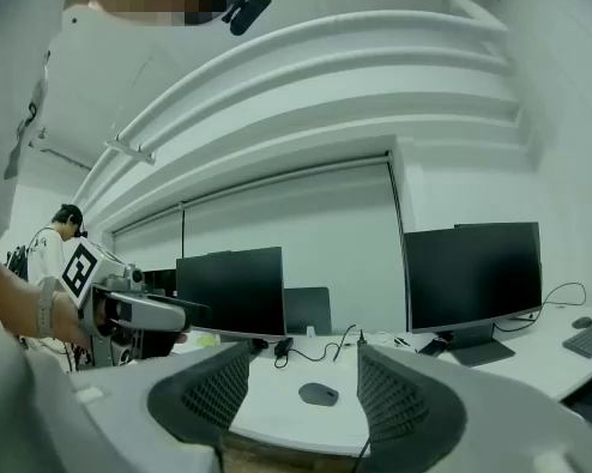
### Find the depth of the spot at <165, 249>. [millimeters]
1680 millimeters

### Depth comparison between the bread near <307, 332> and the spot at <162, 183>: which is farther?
This photo doesn't show any bread.

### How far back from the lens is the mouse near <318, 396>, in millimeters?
364 millimeters

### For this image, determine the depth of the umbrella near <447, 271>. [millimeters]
This photo doesn't show any umbrella.

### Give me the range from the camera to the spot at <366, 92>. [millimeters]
875 millimeters

